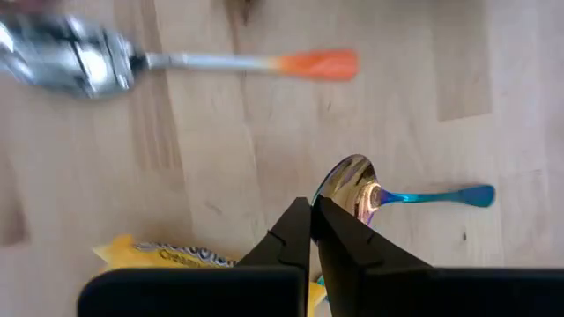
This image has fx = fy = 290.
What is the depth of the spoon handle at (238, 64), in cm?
18.9
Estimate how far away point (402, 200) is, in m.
0.21
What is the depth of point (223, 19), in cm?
18.3
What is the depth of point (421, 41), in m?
0.21
